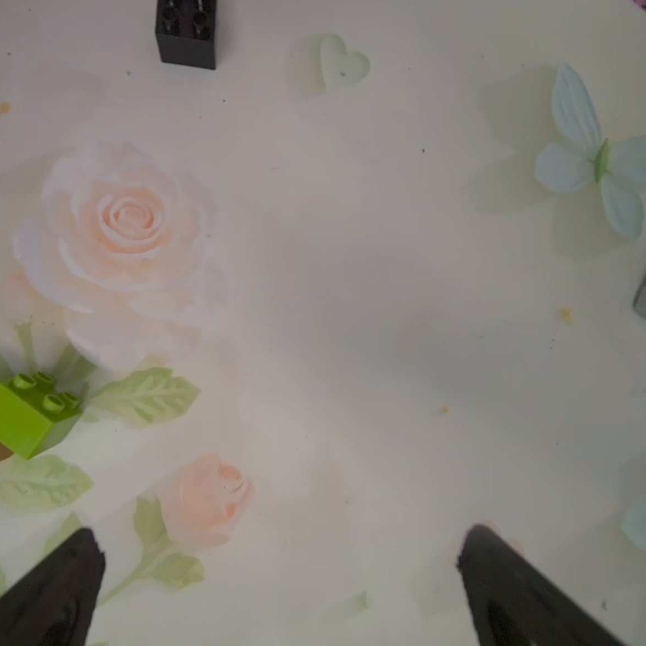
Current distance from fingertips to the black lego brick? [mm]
237 mm
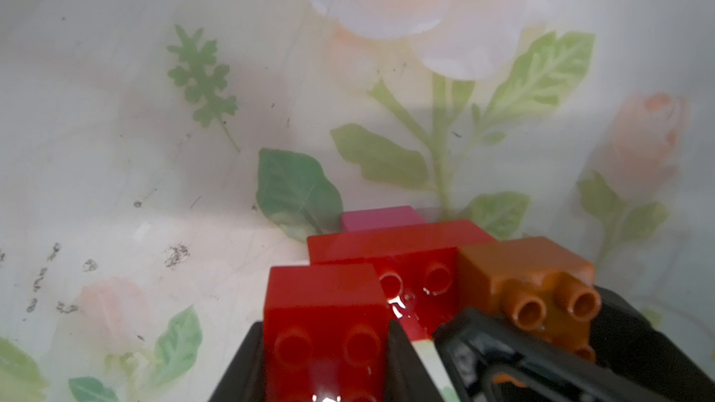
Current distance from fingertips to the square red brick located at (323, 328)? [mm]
20 mm
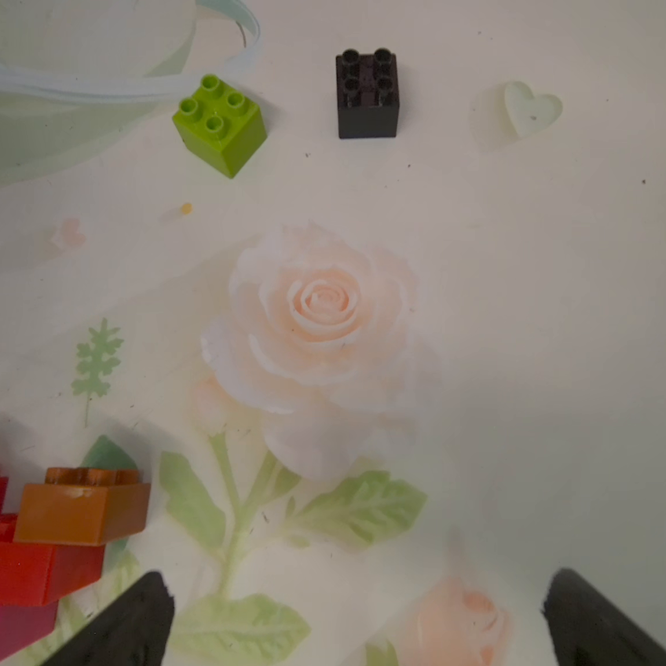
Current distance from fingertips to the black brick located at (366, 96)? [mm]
206 mm
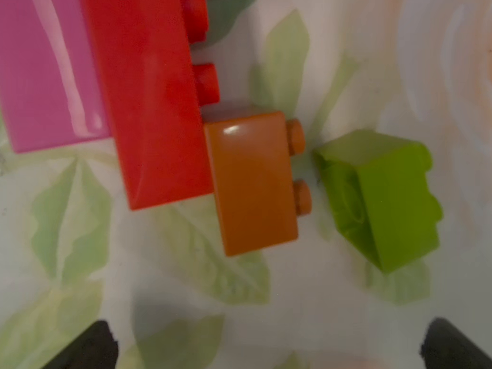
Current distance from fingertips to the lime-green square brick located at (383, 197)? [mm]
50 mm
